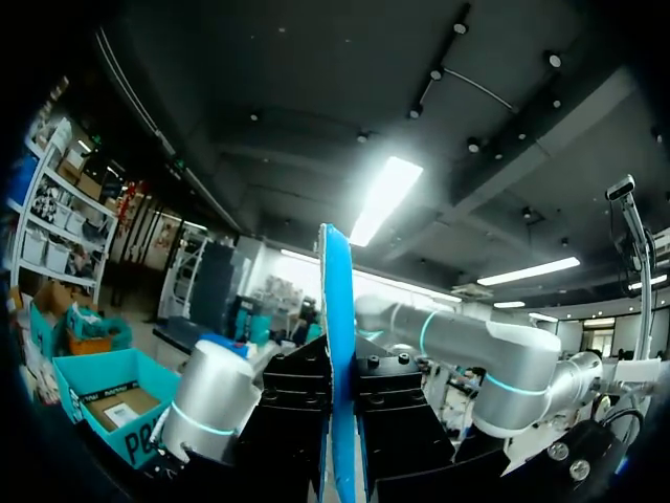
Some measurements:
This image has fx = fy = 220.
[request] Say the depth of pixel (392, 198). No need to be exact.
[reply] 2.1 metres.
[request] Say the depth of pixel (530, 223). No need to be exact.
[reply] 2.3 metres.
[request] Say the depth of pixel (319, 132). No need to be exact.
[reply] 2.1 metres.
